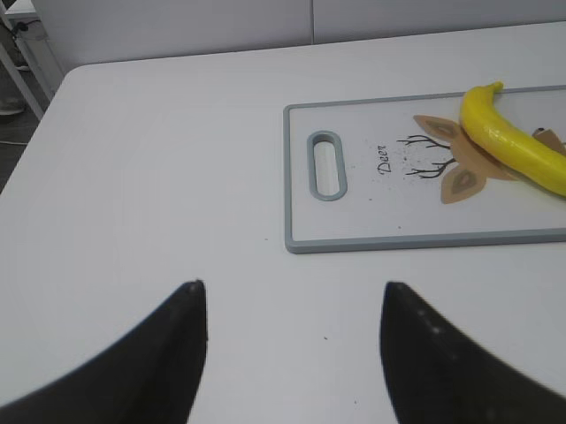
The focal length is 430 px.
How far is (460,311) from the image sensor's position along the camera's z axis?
1.204 ft

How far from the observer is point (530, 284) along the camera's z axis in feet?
1.242

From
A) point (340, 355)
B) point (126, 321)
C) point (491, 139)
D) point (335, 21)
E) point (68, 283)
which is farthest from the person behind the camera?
point (335, 21)

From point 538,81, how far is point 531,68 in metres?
0.031

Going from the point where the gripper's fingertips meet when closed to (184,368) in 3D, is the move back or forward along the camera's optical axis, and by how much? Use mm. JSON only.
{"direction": "back", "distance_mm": 21}

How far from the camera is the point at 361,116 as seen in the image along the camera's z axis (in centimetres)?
54.1

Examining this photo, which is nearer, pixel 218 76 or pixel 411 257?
pixel 411 257

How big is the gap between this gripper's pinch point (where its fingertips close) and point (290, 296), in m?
0.273

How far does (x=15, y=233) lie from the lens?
1.518 feet

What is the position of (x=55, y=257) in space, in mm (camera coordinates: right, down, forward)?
(-230, 58, 437)

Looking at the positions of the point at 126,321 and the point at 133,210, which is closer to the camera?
the point at 126,321

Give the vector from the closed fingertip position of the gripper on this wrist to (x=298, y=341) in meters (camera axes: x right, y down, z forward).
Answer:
(0.008, 0.085, 0.239)

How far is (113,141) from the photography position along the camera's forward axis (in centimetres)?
55.2

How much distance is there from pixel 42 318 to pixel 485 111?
19.21 inches

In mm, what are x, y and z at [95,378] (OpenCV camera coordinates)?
(-32, 30, 73)

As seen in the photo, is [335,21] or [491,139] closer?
[491,139]

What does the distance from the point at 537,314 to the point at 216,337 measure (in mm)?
266

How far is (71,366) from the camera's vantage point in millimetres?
360

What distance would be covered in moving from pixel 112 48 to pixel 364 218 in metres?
0.490

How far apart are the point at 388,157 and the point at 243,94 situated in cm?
22.9

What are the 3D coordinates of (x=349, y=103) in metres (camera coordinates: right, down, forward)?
(0.082, -0.123, 0.557)

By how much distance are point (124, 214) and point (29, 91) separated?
3.706ft

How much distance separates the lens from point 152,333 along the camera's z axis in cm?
8.9

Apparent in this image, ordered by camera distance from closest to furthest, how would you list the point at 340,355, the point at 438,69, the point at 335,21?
1. the point at 340,355
2. the point at 438,69
3. the point at 335,21

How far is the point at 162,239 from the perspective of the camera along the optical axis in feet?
1.447

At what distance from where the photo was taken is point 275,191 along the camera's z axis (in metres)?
0.474

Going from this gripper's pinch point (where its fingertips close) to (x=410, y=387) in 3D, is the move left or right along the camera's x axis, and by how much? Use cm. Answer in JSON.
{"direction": "right", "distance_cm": 2.5}
